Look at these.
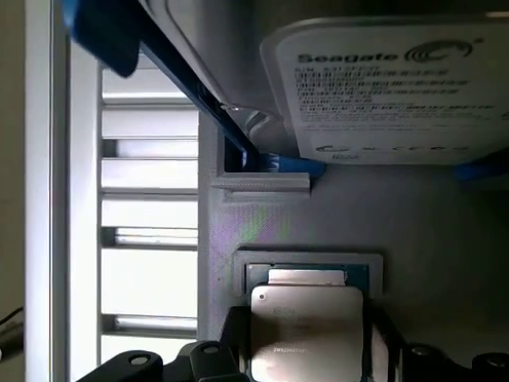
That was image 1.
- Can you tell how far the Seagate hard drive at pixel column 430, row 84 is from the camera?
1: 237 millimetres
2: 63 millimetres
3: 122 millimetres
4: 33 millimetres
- 2
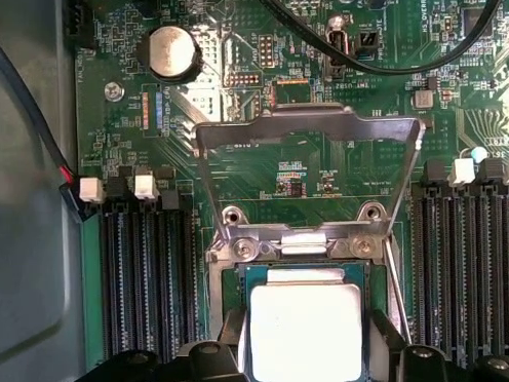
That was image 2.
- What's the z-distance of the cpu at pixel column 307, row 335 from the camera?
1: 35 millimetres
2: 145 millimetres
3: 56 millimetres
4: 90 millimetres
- 2
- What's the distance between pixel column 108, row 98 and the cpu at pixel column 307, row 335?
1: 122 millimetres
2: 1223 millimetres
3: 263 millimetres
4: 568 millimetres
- 1
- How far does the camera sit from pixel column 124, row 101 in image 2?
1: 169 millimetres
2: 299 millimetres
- 1
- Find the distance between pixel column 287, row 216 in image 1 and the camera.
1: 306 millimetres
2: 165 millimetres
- 2
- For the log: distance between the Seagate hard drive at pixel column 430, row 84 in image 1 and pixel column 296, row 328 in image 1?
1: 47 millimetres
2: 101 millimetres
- 2
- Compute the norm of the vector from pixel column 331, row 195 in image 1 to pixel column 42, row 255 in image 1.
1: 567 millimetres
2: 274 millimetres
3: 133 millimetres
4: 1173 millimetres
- 3
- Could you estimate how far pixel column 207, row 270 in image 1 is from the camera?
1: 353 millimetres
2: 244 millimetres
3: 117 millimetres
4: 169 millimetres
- 4
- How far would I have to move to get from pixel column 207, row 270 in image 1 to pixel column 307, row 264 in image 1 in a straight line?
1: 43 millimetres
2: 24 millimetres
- 1
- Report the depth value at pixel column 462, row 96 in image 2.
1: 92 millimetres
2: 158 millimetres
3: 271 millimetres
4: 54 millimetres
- 2
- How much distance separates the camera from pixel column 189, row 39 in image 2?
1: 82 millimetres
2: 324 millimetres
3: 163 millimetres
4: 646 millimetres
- 3
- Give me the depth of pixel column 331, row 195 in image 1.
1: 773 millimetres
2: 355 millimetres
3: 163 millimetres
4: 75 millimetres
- 3
